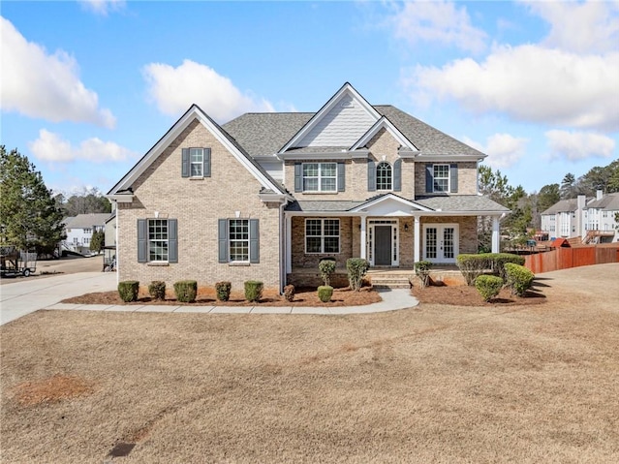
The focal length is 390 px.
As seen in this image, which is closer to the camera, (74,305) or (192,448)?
(192,448)

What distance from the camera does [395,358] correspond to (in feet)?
29.2

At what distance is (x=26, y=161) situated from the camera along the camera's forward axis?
45.8m

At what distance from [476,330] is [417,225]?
8764 millimetres

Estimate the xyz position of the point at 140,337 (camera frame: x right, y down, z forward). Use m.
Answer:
(-4.54, 2.84, 10.62)

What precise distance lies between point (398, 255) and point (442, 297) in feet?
17.9

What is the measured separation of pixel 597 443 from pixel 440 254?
16.6m

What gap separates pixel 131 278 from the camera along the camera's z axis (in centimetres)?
1682

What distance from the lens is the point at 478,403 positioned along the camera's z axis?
668 cm

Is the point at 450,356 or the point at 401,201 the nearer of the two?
the point at 450,356

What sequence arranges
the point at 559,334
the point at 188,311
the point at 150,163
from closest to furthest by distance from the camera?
1. the point at 559,334
2. the point at 188,311
3. the point at 150,163

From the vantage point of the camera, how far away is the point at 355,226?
69.1 ft

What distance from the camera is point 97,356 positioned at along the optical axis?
899 centimetres

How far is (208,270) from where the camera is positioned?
16647 millimetres

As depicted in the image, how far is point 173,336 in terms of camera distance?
1074 centimetres

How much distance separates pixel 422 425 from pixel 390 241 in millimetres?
15853

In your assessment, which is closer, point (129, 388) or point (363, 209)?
point (129, 388)

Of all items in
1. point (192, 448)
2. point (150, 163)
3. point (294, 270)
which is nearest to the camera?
point (192, 448)

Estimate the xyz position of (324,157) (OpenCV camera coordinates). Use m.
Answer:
(0.83, -3.97, 20.95)

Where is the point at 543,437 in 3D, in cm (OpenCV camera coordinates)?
(335, 293, 562)

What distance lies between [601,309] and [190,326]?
14434 millimetres

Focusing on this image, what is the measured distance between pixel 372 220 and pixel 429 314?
8.48 metres

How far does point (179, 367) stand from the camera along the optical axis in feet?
27.4
